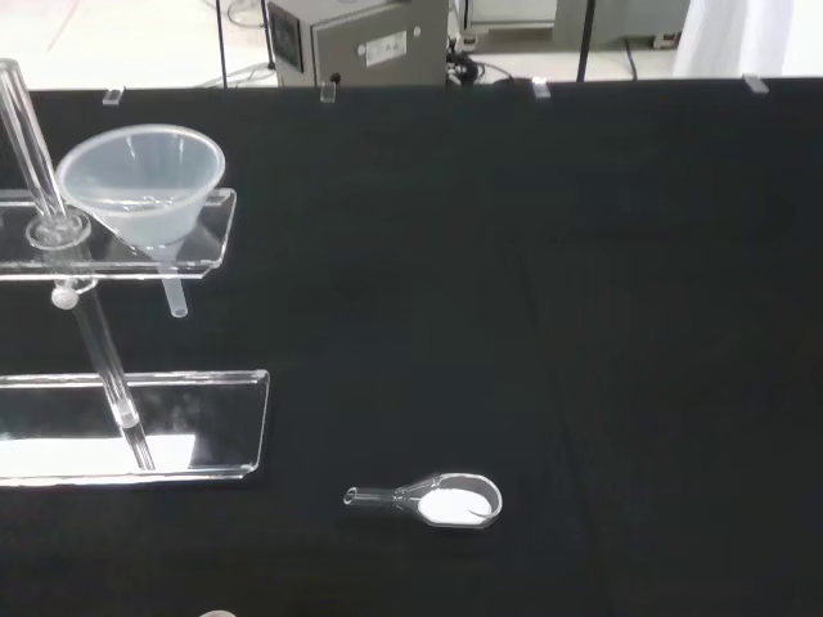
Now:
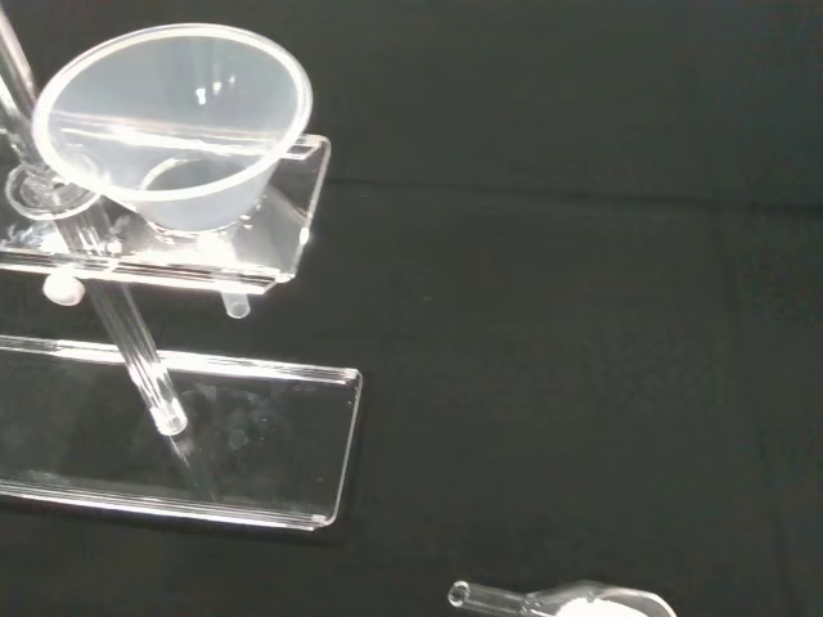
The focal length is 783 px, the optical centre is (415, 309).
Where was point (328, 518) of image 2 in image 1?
[253, 465]
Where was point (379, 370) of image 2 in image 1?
[284, 372]
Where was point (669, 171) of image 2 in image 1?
[485, 221]
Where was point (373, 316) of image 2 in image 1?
[274, 335]
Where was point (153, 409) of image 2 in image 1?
[113, 406]
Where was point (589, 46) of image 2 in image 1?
[423, 140]
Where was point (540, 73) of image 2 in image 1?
[388, 161]
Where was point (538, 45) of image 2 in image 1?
[385, 141]
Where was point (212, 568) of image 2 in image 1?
[168, 510]
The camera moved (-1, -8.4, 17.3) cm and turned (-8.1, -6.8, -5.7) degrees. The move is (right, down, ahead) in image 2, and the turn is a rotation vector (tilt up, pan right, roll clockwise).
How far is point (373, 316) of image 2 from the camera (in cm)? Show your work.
Match in image 1: (274, 335)
Lens distortion: small
Without the rotation = (274, 335) rotated by (8.1, 6.8, 5.7) degrees = (371, 215)
Parallax in y = 215 - 316 = -101 px
Pixels from centre = 215 - 309 = -94 px
Depth = (focal length · move down - pixels from centre · move ahead) / parallax = (783 · (-8.4) - (-94) · 17.3) / (-101) = (-6577.2 - (-1626.2)) / (-101) = -4951 / (-101) = 49.0 cm
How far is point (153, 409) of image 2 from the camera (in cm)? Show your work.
Match in image 1: (113, 406)
Lens distortion: small
Without the rotation = (113, 406) rotated by (8.1, 6.8, 5.7) degrees = (214, 269)
Parallax in y = 269 - 409 = -140 px
Pixels from centre = 269 - 309 = -40 px
Depth = (focal length · move down - pixels from centre · move ahead) / parallax = (783 · (-8.4) - (-40) · 17.3) / (-140) = (-6577.2 - (-692)) / (-140) = -5885.2 / (-140) = 42.0 cm
